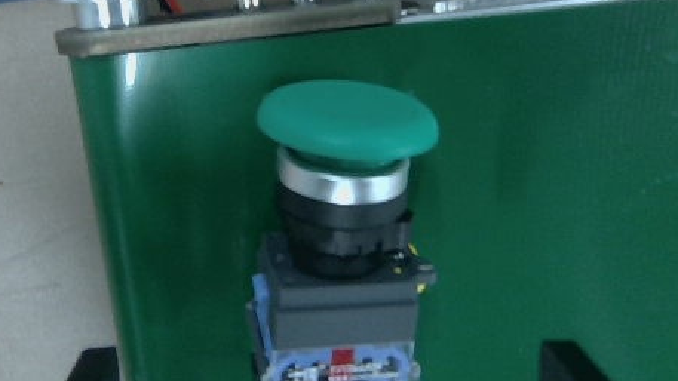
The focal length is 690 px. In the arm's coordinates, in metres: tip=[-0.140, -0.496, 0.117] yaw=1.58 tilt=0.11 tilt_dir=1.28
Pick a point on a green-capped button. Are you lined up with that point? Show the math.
Green-capped button: pixel (336, 119)
Spot straight below the gripper: (315, 338)
Offset right in the picture ≈ 0.006 m
Offset up in the picture ≈ 0.055 m
Picture right, in the arm's axes = (cos(yaw), sin(yaw)) = (cos(1.58), sin(1.58)) = (-0.009, 1.000)
Picture up, in the arm's axes = (-sin(yaw), cos(yaw)) = (-1.000, -0.009)
Move = offset right · picture right + offset up · picture up = 0.006 · (-0.009, 1.000) + 0.055 · (-1.000, -0.009) = (-0.055, 0.006) m
New position = tip + move = (-0.140, -0.496) + (-0.055, 0.006) = (-0.195, -0.490) m
Length of the move = √((-0.055)² + 0.006²) = 0.055 m
Lined up (within 0.02 m)? 0.055 ≥ 0.02, so no
